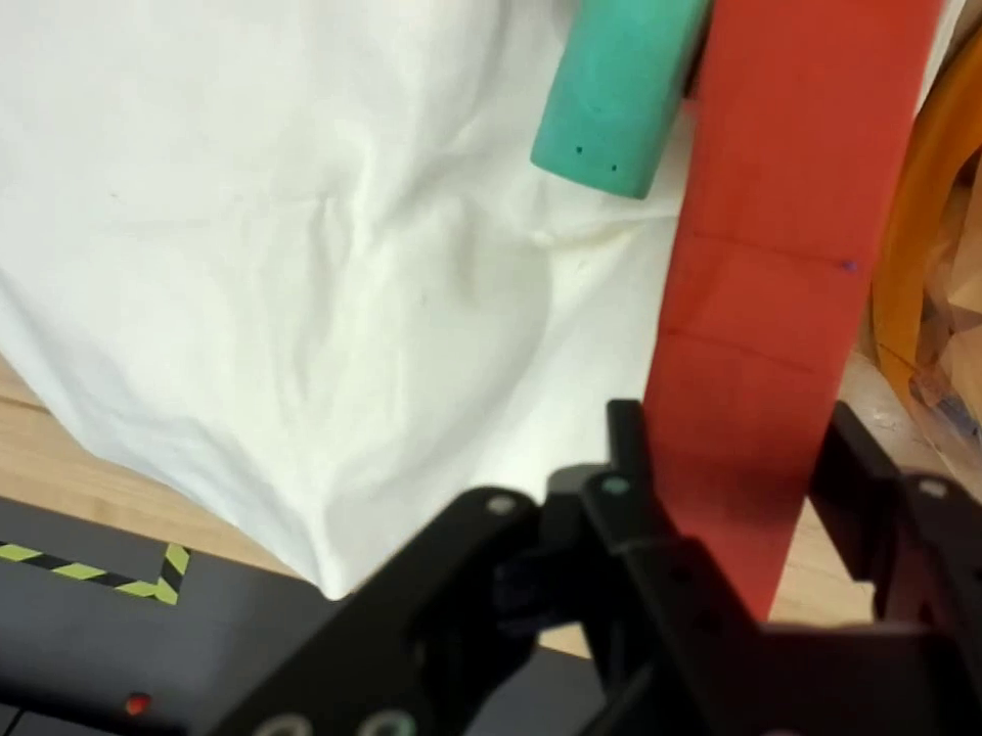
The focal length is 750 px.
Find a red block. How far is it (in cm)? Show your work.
Position in the image: (811, 113)
Edges: (670, 267), (861, 313)
Apparent size = √((861 - 670)² + (313 - 267)²) = 196 px
Real size ≈ 3.7 cm
Distance = focal length · real size / apparent size = 750 · 3.7 / 196 = 14.2 cm
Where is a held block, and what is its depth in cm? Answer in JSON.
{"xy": [744, 419], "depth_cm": 15.2}
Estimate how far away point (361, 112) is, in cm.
27.3
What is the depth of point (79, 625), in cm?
187.1
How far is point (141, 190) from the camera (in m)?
0.277
